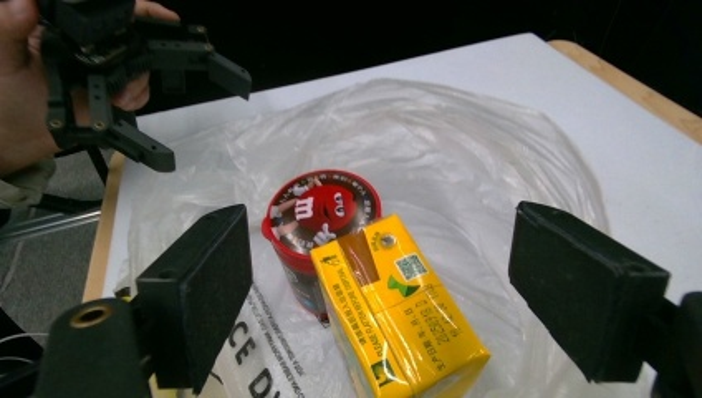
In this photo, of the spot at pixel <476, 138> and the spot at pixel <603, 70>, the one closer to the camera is the spot at pixel <476, 138>.
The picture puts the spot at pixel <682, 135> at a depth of 12.7 inches.
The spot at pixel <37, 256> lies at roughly 44.1 inches from the camera.
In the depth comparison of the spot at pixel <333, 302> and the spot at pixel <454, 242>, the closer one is the spot at pixel <333, 302>.
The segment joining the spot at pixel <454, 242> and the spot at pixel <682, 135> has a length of 9.8 inches.
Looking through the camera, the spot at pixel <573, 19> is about 47.4 inches away.
